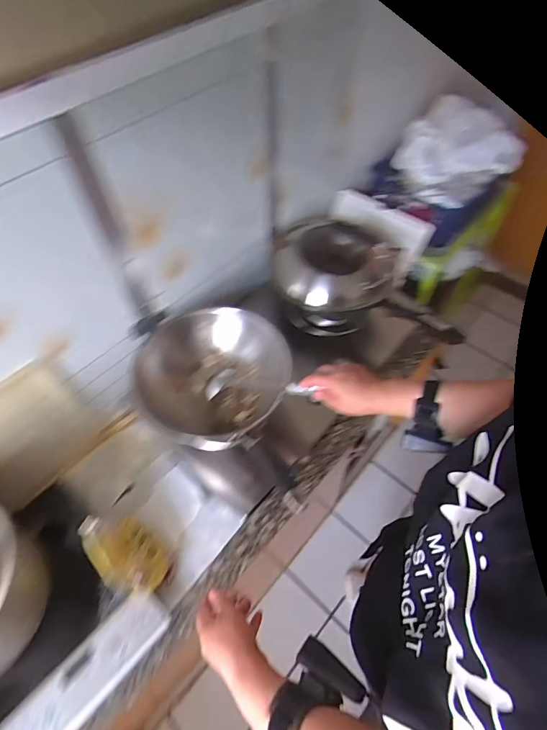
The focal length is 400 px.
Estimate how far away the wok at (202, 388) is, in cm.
77.4
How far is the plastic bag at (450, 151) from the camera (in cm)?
96.2
